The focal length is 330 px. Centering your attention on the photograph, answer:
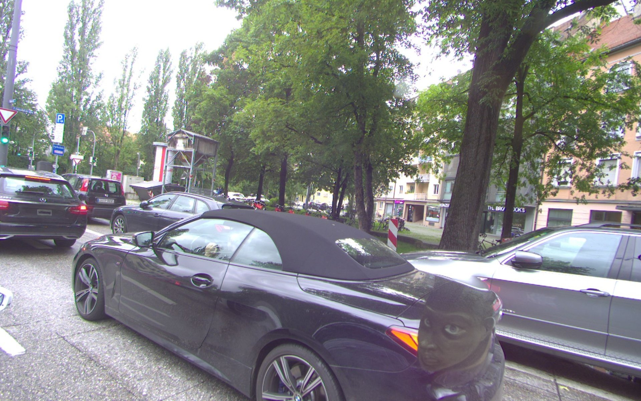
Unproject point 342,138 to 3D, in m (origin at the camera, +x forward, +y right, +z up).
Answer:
(12.81, 0.81, 2.64)

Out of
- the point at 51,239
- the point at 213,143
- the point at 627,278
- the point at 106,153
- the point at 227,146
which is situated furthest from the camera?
the point at 106,153

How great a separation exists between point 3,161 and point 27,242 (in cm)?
5557

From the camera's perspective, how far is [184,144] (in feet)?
61.4

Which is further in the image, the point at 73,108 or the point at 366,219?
the point at 73,108

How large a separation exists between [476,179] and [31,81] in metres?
58.9

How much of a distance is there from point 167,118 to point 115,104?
8728 millimetres

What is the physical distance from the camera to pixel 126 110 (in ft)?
189

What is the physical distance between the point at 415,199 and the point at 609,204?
25.7 meters

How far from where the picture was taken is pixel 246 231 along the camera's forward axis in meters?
3.04

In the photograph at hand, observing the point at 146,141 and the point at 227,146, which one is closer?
the point at 227,146

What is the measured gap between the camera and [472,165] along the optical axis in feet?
31.5

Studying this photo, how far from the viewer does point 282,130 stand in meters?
13.1

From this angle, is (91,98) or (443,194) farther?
(91,98)

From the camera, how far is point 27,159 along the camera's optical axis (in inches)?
1906

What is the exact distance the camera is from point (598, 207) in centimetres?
2557

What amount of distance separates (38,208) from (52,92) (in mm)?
57517

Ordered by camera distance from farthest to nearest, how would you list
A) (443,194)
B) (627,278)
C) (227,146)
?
(443,194), (227,146), (627,278)

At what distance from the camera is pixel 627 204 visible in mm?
23769

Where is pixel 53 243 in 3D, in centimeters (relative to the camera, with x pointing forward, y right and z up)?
(710, -578, -70)

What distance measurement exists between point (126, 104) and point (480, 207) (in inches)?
2529

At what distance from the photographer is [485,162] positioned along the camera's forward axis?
31.0ft

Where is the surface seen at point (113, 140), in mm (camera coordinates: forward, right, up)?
(57825, -36602, 11610)
